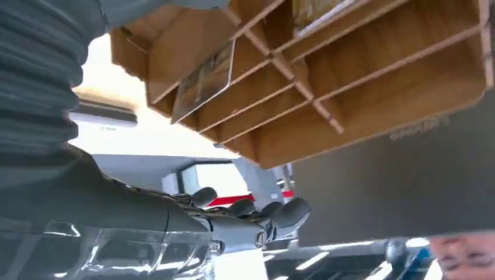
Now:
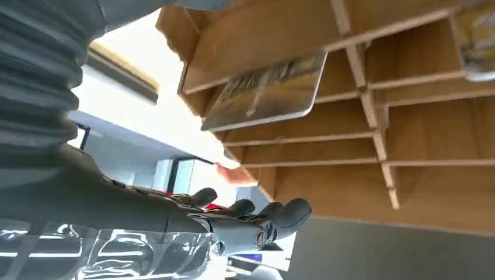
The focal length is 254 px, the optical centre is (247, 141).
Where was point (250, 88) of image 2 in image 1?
[194, 83]
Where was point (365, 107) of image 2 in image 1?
[279, 67]
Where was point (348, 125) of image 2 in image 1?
[276, 83]
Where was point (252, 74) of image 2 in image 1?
[193, 73]
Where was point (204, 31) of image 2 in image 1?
[150, 51]
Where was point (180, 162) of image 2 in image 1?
[183, 172]
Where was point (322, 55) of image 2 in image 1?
[231, 43]
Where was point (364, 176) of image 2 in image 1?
[315, 117]
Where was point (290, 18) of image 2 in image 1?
[204, 23]
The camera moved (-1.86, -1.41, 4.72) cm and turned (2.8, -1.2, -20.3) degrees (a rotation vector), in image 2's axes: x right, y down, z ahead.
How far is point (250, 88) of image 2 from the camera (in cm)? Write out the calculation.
Match in image 1: (194, 83)
Lens distortion: small
Without the rotation = (194, 83) rotated by (-2.8, 1.2, 20.3) degrees = (221, 82)
Parallax in x = 221 - 250 = -29 px
Pixels from centre = 221 - 247 = -26 px
Depth = (focal length * move right - pixels from centre * move ahead) / parallax = (254 * (-1.86) - (-26) * 4.72) / (-29) = (-472.44 - (-122.72)) / (-29) = -349.72 / (-29) = 12.1 cm
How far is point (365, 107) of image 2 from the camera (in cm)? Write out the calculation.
Match in image 1: (279, 67)
Lens distortion: small
Without the rotation = (279, 67) rotated by (-2.8, 1.2, 20.3) degrees = (305, 96)
Parallax in x = 305 - 365 = -60 px
Pixels from centre = 305 - 247 = 58 px
Depth = (focal length * move right - pixels from centre * move ahead) / parallax = (254 * (-1.86) - 58 * 4.72) / (-60) = (-472.44 - 273.76) / (-60) = -746.2 / (-60) = 12.4 cm
